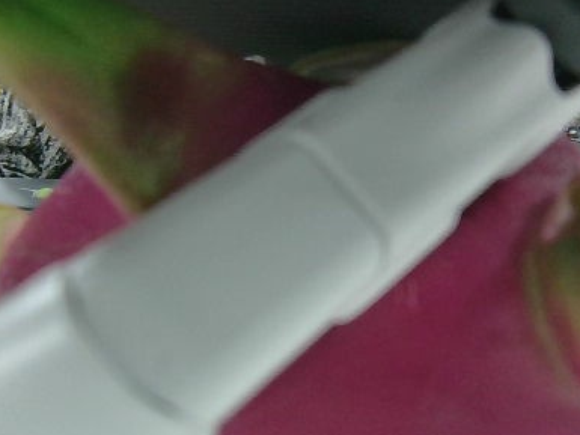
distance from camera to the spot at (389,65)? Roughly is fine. approx. 7 centimetres
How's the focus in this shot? Soft and blurry up close.
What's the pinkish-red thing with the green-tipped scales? It looks like a dragon fruit.
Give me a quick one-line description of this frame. A white, ridged plastic-looking part cuts diagonally across a close-up of a pinkish-red dragon fruit with green-tipped scales, against a dark grey background.
